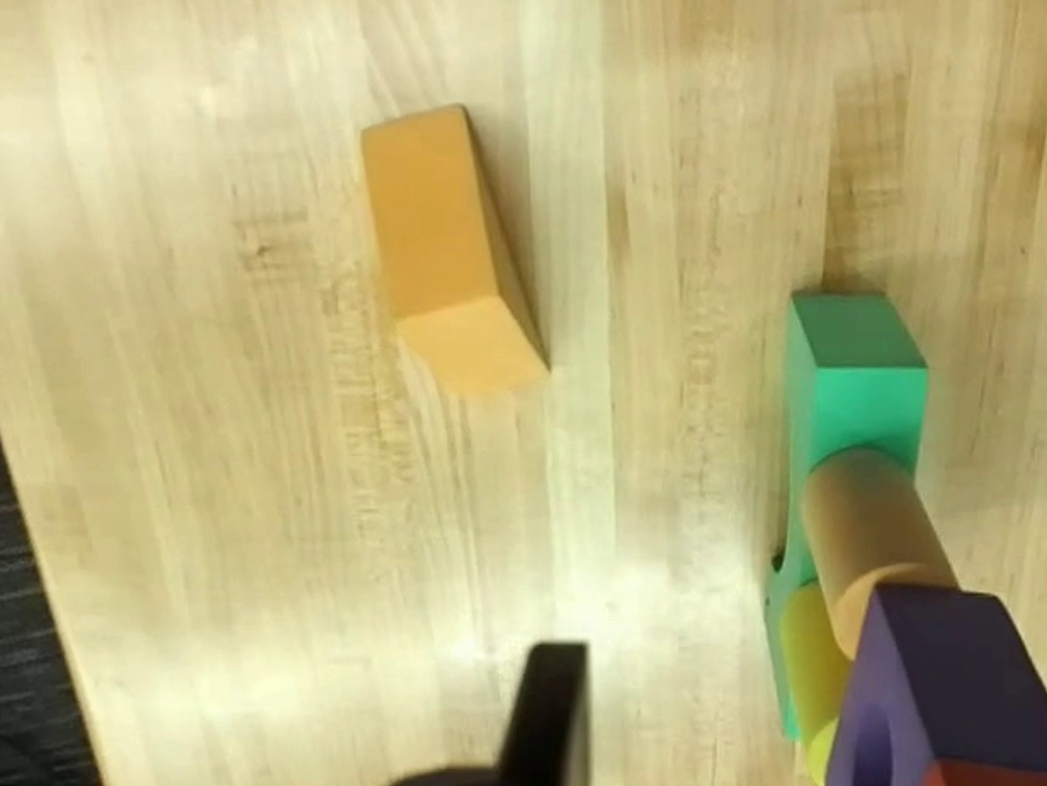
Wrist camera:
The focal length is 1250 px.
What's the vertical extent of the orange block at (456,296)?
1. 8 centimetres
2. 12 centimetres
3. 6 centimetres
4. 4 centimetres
3.
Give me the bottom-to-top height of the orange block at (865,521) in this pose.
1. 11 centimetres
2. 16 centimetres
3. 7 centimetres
2.
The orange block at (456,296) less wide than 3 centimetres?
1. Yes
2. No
2.
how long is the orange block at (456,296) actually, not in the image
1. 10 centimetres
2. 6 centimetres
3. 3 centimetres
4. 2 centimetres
1.
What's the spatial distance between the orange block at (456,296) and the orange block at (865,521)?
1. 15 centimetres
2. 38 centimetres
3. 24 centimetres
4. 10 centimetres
1.
